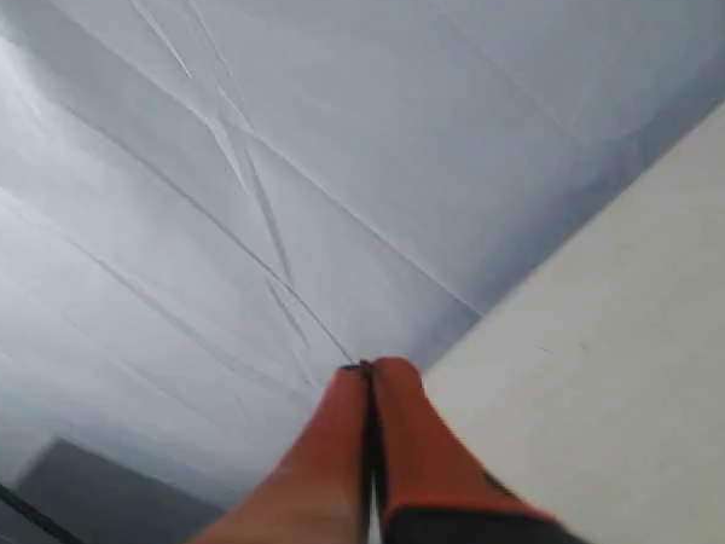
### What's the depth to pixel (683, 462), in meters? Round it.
0.38 meters

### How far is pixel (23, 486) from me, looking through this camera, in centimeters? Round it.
102 centimeters

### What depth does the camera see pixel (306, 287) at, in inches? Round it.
32 inches

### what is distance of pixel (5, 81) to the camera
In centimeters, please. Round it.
71 centimeters

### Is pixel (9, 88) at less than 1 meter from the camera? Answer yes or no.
yes

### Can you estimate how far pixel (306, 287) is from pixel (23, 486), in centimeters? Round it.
62 centimeters

